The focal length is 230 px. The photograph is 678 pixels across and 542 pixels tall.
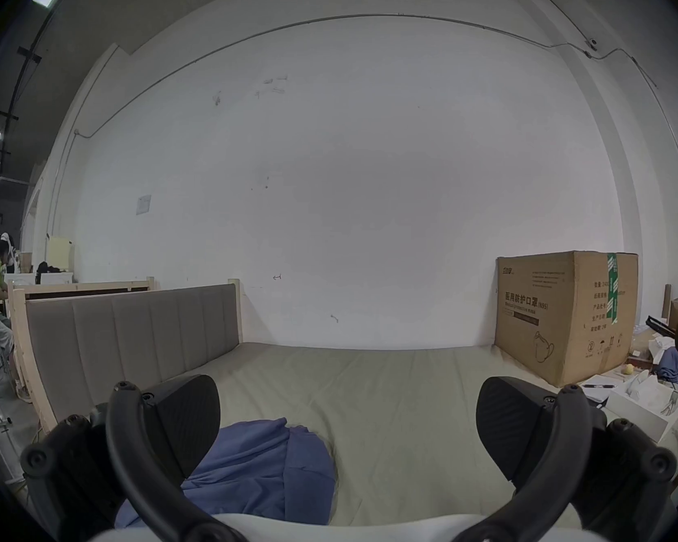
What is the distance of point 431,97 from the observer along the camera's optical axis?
1.139 m

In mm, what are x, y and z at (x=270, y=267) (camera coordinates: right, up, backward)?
(-403, 22, -1314)

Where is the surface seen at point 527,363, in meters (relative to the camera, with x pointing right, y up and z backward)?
(0.823, -0.416, -0.738)

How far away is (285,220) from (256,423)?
106.5cm

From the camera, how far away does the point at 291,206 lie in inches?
50.86

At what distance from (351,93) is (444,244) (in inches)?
44.75

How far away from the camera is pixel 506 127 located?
1057 millimetres

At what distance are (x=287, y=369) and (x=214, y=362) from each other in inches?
14.62

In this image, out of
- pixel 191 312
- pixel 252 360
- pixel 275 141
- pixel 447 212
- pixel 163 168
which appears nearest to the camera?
pixel 191 312

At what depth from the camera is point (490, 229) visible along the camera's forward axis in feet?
3.633

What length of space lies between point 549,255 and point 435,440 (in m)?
0.772

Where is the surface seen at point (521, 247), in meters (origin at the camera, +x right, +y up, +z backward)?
(1.067, 0.135, -1.072)

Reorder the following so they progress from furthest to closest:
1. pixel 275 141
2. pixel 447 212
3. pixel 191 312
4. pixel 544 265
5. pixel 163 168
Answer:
pixel 163 168
pixel 275 141
pixel 447 212
pixel 191 312
pixel 544 265

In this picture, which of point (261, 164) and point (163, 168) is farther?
point (163, 168)

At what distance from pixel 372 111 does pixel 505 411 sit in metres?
1.558

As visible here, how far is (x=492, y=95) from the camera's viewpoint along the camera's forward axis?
3.475 feet

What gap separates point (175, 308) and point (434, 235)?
51.07 inches

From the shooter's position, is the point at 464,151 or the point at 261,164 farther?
the point at 261,164

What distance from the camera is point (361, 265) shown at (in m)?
1.230

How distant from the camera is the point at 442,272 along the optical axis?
116.0 cm

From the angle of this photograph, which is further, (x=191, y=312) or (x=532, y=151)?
(x=532, y=151)

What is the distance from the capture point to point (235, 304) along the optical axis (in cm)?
127.8

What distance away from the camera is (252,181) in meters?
1.335
